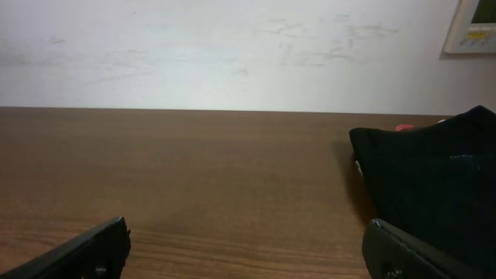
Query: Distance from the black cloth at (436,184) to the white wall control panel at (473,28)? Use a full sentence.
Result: distance from the white wall control panel at (473,28) to the black cloth at (436,184) is roughly 37.6 centimetres
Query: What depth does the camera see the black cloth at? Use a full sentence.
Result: In camera coordinates, the black cloth has a depth of 33.1 centimetres.
